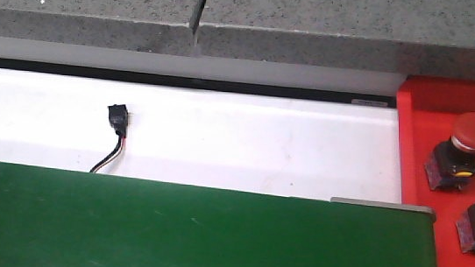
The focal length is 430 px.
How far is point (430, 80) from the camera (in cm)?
43.2
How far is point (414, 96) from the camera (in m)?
0.454
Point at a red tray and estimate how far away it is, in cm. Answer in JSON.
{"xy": [429, 101], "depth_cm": 45.6}
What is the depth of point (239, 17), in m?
0.428
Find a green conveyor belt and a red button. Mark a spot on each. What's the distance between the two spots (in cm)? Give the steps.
Green conveyor belt: at (75, 257), depth ≈ 33.4 cm
Red button: at (464, 130), depth ≈ 36.0 cm
Gap across the image ≈ 33.2 cm
Depth gap = 36.0 - 33.4 = 2.6 cm
Total distance = √(gap across the image² + depth gap²) = √(33.2² + 2.6²) = 33.3 cm
